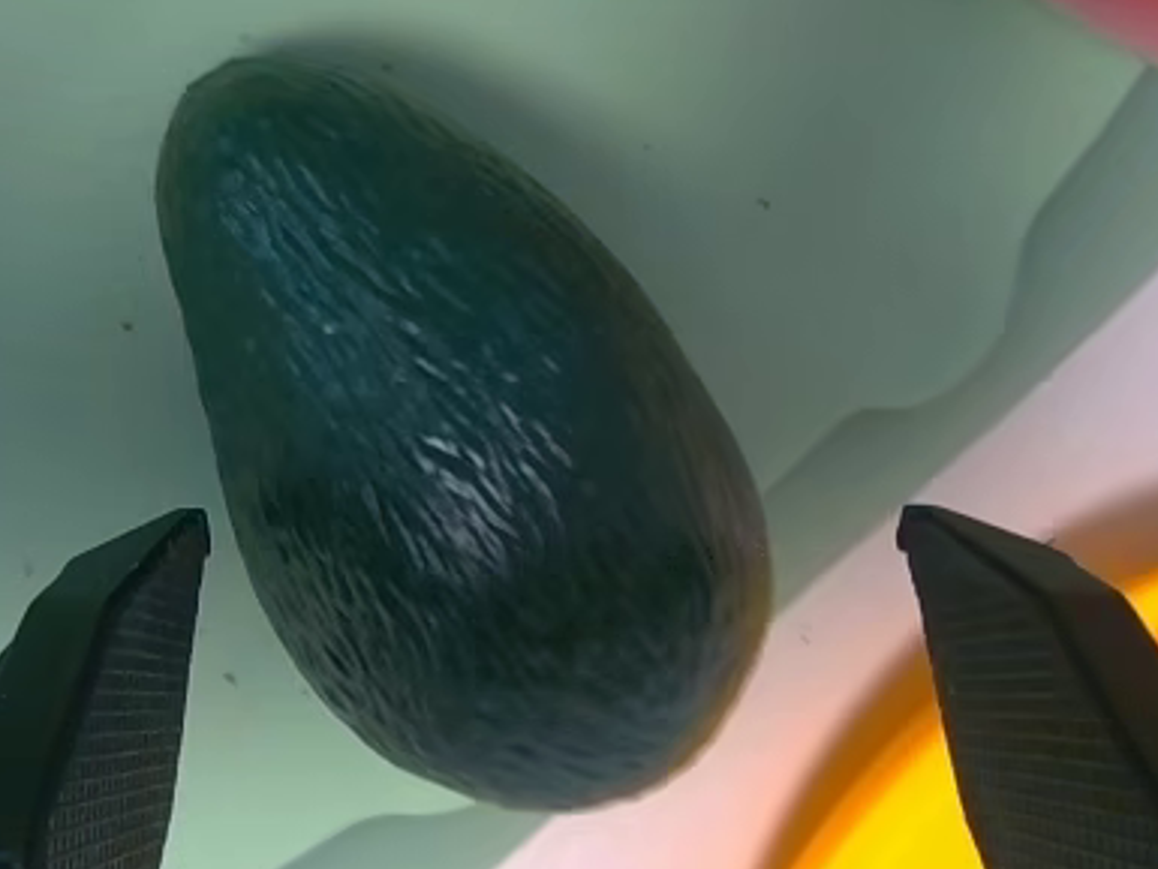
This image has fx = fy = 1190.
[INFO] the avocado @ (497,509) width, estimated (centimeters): 5.5
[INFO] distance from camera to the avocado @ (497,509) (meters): 0.121
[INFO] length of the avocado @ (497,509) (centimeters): 9.9
